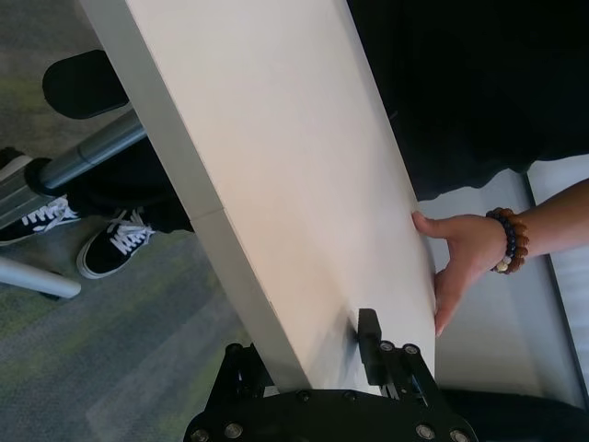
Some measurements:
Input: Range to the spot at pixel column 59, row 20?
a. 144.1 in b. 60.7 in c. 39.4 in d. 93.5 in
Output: c
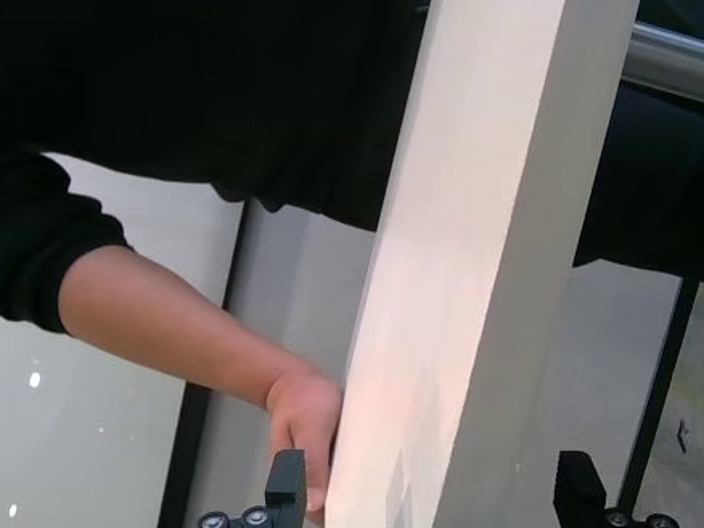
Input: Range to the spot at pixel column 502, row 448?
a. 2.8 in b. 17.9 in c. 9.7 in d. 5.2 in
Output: d
